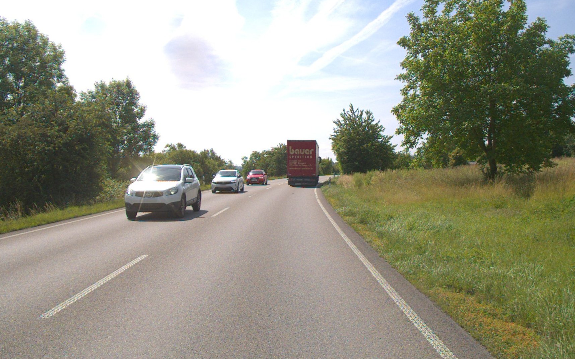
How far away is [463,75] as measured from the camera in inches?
1056

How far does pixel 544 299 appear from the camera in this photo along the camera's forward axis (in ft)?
18.9

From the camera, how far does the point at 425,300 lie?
648 centimetres

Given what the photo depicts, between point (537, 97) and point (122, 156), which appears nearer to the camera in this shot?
point (537, 97)

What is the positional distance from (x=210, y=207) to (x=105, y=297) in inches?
597

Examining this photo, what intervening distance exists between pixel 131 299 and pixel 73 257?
3688mm

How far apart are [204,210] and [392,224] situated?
8.35 metres

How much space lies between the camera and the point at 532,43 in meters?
24.4

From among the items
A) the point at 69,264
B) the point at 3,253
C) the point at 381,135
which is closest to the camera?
the point at 69,264

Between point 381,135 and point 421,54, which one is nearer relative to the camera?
point 421,54

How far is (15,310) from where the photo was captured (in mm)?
5944

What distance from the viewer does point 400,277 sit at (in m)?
7.80

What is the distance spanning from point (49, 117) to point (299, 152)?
80.2ft

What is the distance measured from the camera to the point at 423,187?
988 inches

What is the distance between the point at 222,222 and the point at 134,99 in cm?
3697

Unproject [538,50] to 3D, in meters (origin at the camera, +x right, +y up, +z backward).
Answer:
(12.53, 6.14, -26.80)

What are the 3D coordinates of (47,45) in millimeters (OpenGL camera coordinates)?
(-15514, 8226, -34772)

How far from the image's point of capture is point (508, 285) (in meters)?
6.57

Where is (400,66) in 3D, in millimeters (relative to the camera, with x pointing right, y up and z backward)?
(6802, 6525, -32425)

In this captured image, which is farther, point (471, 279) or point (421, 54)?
point (421, 54)

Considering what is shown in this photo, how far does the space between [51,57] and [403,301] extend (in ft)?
108

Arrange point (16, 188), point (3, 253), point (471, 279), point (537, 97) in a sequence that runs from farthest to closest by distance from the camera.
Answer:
1. point (16, 188)
2. point (537, 97)
3. point (3, 253)
4. point (471, 279)

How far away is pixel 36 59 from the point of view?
33910 millimetres
